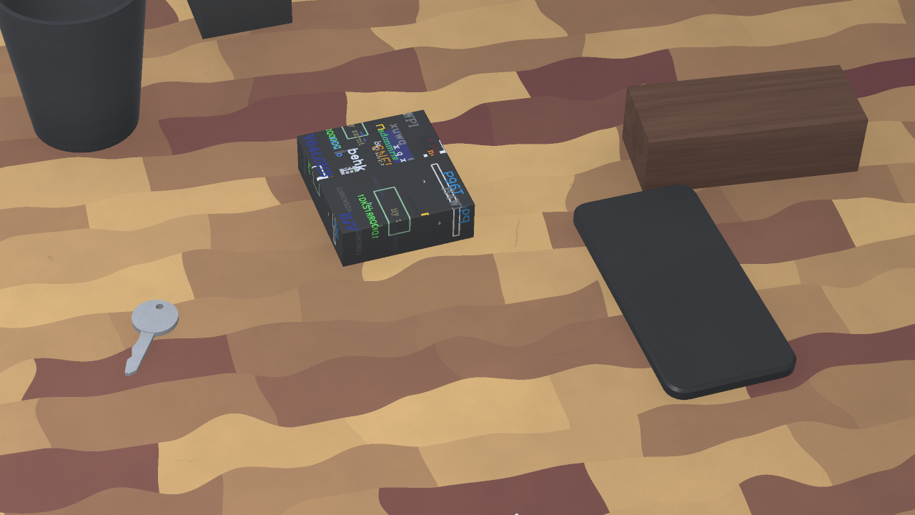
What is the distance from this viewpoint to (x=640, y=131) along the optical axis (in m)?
1.122

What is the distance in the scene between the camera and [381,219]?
42.21 inches

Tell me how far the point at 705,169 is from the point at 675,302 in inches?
4.06

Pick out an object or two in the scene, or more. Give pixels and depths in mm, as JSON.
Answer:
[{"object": "key", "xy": [150, 328], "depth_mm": 1041}, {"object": "block", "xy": [743, 128], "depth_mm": 1114}]

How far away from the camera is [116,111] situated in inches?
44.54

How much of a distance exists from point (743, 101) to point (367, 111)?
21.6 cm

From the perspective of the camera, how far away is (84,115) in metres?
1.122

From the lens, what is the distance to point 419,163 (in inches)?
43.53

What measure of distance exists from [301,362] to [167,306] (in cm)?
7.9

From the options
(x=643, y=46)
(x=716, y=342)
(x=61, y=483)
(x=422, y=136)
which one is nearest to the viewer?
(x=61, y=483)

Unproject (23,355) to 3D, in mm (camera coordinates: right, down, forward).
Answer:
(-219, 49, 1029)

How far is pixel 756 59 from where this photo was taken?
1222mm

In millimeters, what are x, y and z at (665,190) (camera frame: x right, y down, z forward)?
(115, -37, 1120)

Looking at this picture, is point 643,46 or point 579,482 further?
point 643,46

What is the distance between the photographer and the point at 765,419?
1009 mm

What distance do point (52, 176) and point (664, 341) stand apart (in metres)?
0.354

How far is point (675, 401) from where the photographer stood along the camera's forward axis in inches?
40.00

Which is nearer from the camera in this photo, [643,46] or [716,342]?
[716,342]
